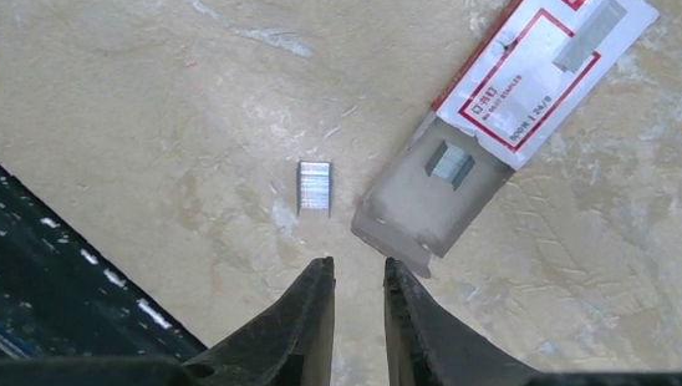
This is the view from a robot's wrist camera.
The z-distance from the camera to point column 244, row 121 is 8.1 inches.
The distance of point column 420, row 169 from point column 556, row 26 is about 2.7 inches.
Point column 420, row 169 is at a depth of 8.1 inches.
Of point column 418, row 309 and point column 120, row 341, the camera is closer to point column 418, row 309.
